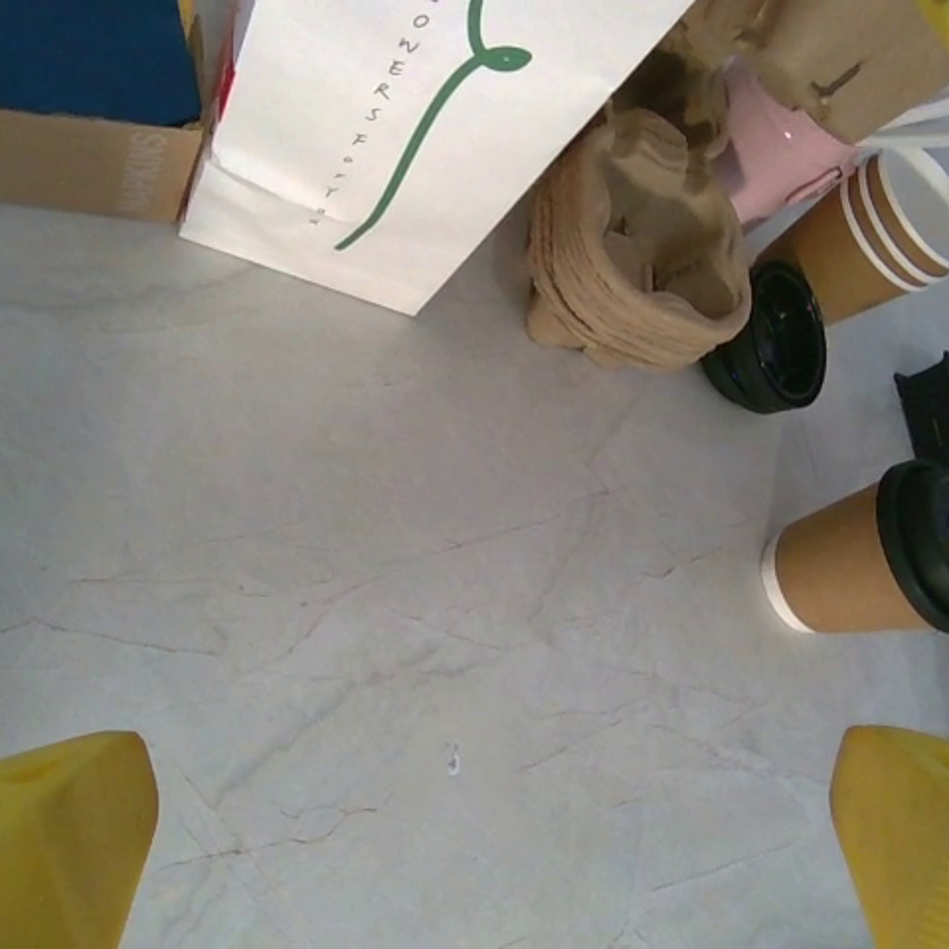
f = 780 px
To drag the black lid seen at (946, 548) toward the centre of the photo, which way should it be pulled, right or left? Left.
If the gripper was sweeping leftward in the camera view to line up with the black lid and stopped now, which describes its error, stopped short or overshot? Overshot.
